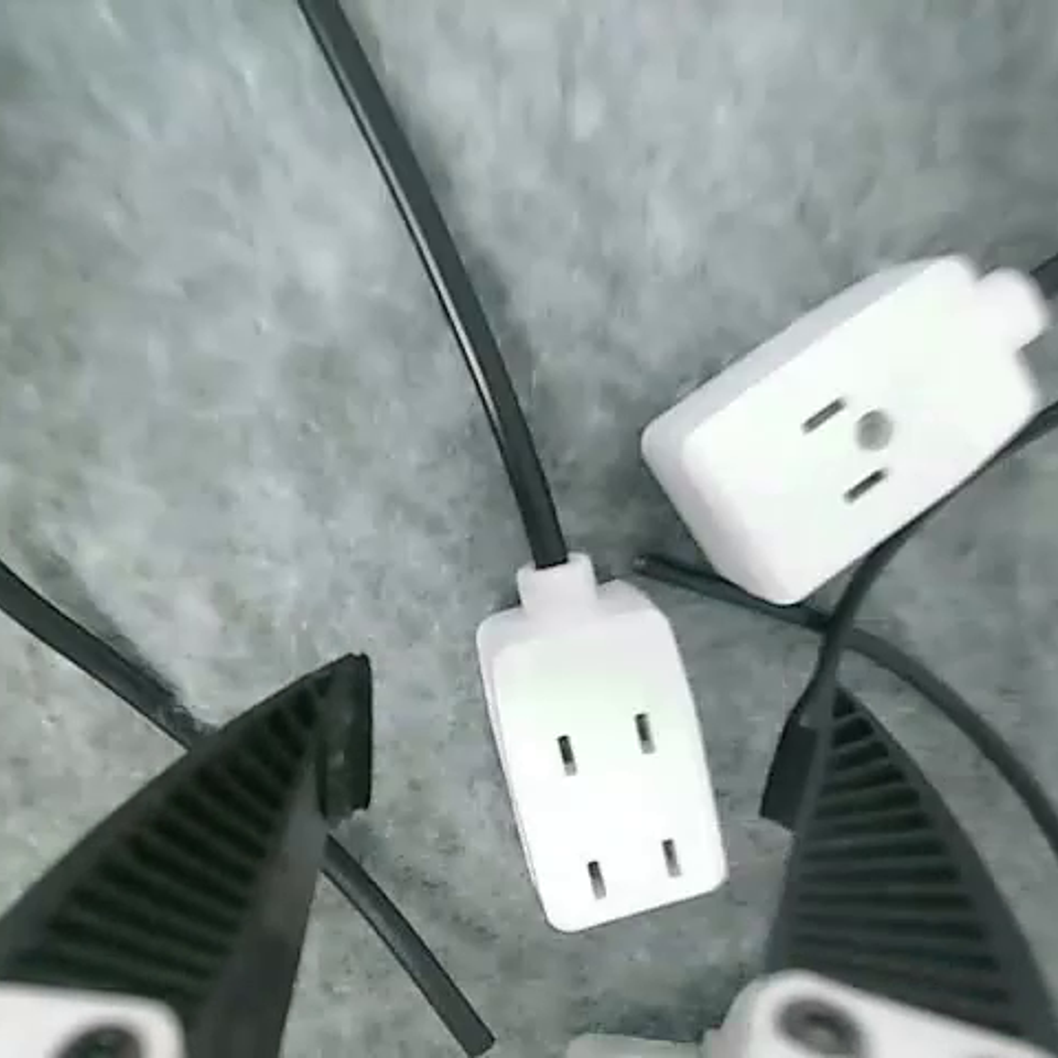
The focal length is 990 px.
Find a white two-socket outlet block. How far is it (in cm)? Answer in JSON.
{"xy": [858, 417], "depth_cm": 13.7}
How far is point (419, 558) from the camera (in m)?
0.160
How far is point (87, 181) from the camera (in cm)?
14.4
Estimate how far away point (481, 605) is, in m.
0.163
